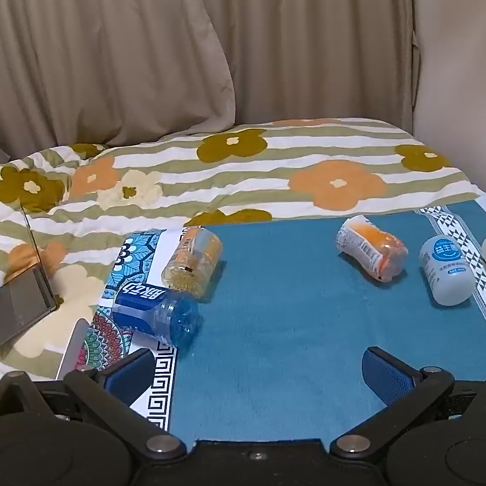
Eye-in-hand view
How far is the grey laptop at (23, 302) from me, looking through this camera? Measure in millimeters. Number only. 689
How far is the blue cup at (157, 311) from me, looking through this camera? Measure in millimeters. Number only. 330
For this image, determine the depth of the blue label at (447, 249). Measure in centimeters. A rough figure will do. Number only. 35
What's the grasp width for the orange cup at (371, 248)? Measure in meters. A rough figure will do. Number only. 0.05
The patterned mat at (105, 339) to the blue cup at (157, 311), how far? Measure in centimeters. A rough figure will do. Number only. 11
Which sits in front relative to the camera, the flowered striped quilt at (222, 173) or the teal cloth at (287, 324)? teal cloth
